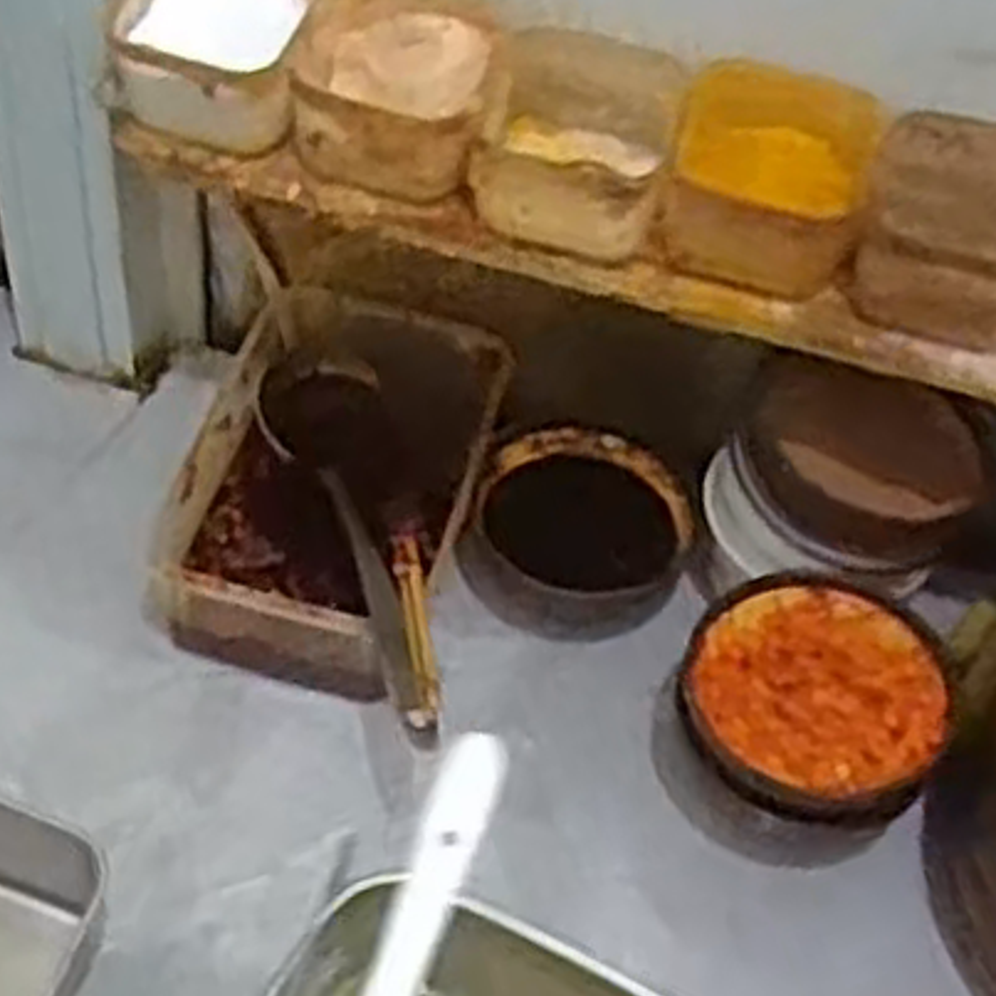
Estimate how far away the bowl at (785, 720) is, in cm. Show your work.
Endpoints: (653, 720), (954, 720)
True span ≈ 13.5 cm
Apparent span = 954 - 653 = 301 px
Focal length ≈ 1620 px
Distance = focal length * true span / apparent span = 1620 * 13.5 / 301 = 72.7 cm
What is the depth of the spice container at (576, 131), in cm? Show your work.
Endpoints: (601, 34), (544, 249)
True span ≈ 9.4 cm
Apparent span = sqrt((601 - 544)^2 + (249 - 34)^2) = 222 px
Distance = focal length * true span / apparent span = 1620 * 9.4 / 222 = 68.6 cm
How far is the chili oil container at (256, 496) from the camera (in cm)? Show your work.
Endpoints: (381, 301), (263, 675)
True span ≈ 19.5 cm
Apparent span = sqrt((381 - 263)^2 + (675 - 301)^2) = 392 px
Distance = focal length * true span / apparent span = 1620 * 19.5 / 392 = 80.6 cm
